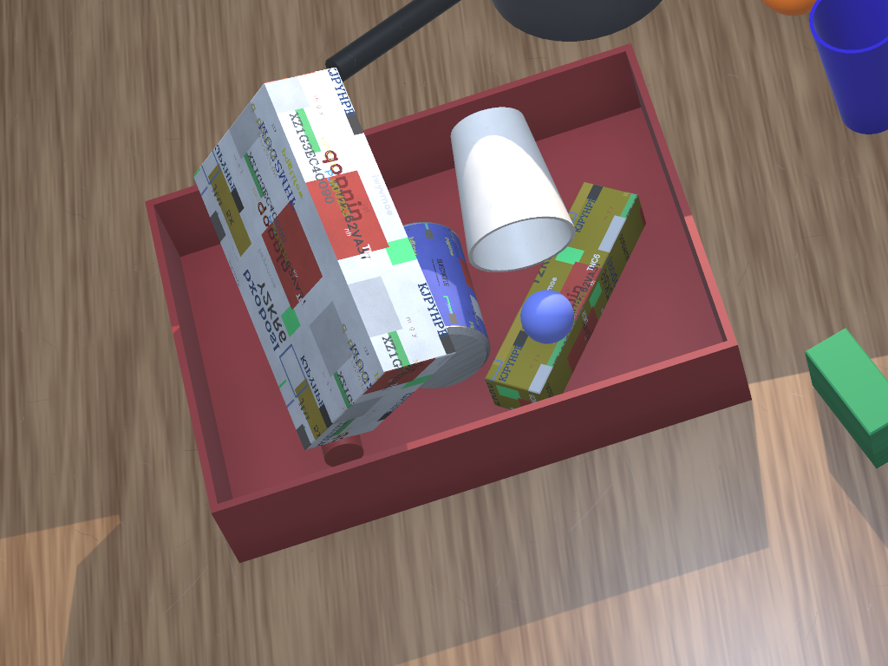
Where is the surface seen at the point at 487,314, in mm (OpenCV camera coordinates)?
(34, -14, 2294)

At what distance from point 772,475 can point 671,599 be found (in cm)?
12.1

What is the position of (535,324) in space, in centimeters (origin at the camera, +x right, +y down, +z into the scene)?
(6.7, -0.6, 219.1)

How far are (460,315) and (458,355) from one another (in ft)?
0.11

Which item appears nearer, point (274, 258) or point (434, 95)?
point (274, 258)

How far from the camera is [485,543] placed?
7.167ft

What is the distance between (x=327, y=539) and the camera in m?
2.22

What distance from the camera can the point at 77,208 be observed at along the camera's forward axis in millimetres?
2448

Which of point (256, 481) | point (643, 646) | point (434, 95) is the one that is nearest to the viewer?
point (643, 646)

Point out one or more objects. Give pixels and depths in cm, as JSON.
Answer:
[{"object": "cup", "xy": [506, 193], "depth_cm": 220.3}]

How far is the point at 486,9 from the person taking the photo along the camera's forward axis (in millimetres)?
2468

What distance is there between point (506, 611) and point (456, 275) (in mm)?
265

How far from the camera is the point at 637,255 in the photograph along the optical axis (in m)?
2.29

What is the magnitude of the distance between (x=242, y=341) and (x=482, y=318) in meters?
0.20

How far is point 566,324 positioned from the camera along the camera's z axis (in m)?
2.19

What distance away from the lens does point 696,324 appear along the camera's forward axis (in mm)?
2246

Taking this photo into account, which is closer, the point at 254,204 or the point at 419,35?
the point at 254,204

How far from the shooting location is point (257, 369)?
2.31m
